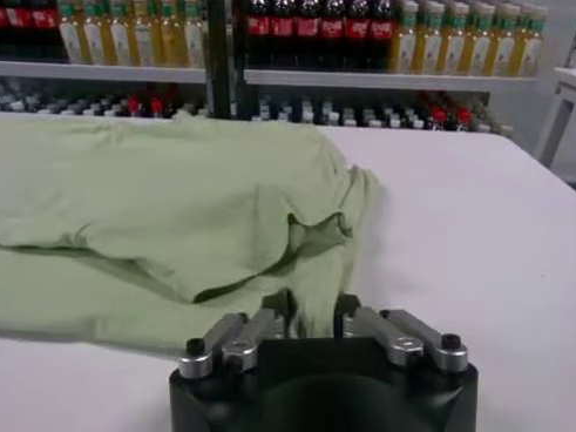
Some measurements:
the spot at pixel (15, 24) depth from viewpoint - 1.090 metres
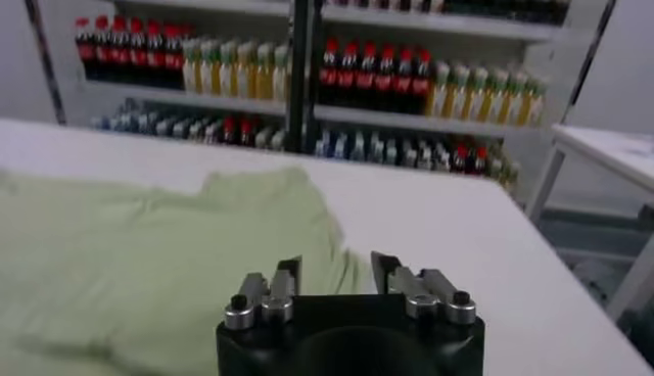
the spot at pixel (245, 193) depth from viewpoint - 0.522 metres
